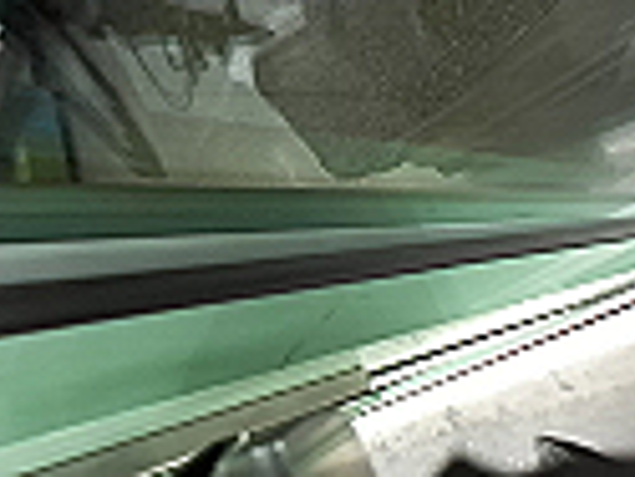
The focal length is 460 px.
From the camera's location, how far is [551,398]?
1.014m

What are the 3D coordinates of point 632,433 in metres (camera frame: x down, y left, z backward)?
(0.385, -0.618, -0.885)

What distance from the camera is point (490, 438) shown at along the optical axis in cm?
114.9

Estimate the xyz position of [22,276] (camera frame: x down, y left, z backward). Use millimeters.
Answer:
(11, 83, -132)

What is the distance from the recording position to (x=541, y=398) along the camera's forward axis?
1.034 metres

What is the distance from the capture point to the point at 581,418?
3.154 ft

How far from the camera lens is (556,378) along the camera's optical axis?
1003mm

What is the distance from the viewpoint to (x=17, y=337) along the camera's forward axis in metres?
0.127

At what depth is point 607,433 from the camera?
0.921m

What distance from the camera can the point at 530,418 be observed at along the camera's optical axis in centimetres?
105.9

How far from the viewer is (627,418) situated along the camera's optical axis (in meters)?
0.890

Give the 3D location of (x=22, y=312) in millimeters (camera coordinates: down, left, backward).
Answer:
(20, 80, -127)
